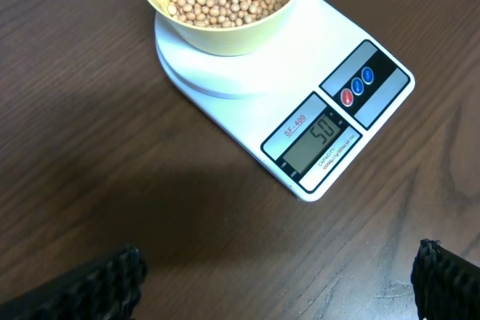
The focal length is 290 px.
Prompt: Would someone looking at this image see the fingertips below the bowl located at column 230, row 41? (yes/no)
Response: Yes.

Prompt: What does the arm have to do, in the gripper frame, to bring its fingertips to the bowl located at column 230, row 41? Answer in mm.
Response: Left: 36 millimetres, up: 58 millimetres, forward: 152 millimetres.

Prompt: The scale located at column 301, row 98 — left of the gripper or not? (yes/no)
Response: No.

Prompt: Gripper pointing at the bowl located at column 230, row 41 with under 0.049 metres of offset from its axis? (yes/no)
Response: No.

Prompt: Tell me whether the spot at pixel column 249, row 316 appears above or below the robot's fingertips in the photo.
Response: Below.

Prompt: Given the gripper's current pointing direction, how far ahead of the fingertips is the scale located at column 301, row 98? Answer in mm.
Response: 166 millimetres.

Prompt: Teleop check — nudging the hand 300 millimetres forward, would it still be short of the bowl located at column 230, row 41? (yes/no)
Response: No.

